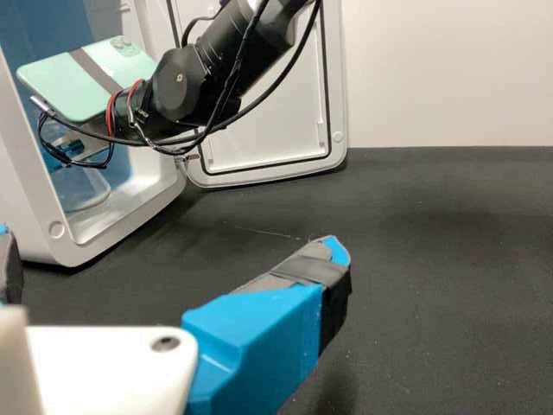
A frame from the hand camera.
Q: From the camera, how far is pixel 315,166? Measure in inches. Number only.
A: 25.1
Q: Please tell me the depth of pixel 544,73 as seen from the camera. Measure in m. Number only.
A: 0.599
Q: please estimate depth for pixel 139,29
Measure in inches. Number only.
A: 21.1
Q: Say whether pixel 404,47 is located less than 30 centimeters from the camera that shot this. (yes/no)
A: No.
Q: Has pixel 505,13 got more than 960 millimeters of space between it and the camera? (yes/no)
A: No.
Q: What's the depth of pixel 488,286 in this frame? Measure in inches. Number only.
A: 13.4
